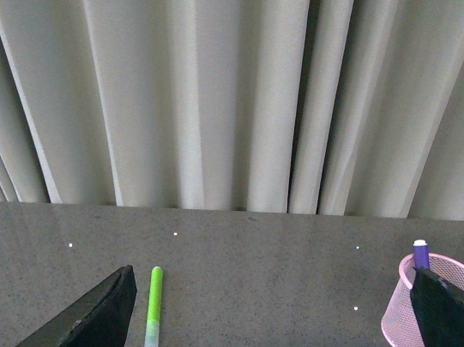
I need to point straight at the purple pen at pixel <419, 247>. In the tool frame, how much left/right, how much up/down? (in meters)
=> right 0.199m / down 0.164m
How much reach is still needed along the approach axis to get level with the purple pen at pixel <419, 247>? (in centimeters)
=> 23.8cm
